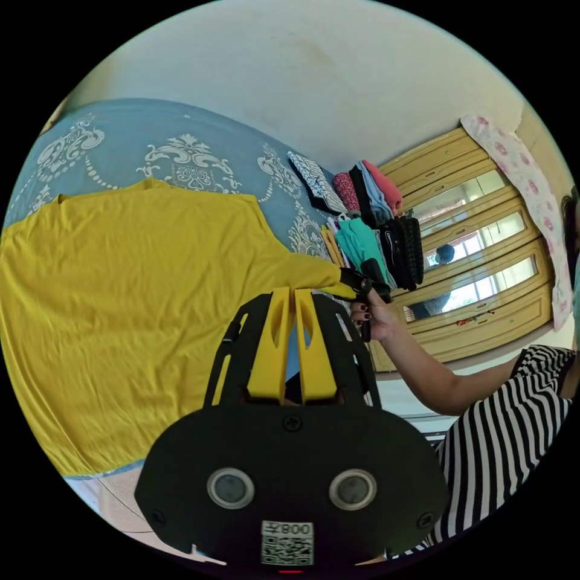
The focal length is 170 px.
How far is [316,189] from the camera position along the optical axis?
77.4 centimetres

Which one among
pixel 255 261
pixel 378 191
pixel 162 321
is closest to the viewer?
pixel 162 321

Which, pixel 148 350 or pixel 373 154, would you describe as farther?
pixel 373 154

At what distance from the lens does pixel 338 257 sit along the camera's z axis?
70.9 cm

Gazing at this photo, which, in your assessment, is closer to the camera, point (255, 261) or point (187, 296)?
point (187, 296)

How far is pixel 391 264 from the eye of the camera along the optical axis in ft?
3.314

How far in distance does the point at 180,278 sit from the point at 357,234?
71.2cm

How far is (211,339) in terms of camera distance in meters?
0.282

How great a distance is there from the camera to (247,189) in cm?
49.6

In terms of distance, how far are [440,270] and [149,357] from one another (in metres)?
2.075

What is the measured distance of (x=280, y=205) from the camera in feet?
1.958

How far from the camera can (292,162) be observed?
0.837 metres

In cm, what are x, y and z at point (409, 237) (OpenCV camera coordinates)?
(77.7, -38.2, 92.5)

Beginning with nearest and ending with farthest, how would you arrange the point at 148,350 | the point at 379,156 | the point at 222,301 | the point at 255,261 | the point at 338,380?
the point at 338,380
the point at 148,350
the point at 222,301
the point at 255,261
the point at 379,156

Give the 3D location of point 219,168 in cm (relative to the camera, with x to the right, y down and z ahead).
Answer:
(-24.0, -41.8, 43.6)

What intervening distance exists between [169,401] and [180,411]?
0.080 ft

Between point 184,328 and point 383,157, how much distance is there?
2017mm

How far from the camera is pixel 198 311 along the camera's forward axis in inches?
11.11

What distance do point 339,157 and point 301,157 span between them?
551 millimetres

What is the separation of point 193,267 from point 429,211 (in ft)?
6.405

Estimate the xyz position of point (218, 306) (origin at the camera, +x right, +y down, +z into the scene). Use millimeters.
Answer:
(-145, 21, 313)

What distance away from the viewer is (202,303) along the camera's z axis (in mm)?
292

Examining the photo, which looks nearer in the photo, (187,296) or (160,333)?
(160,333)
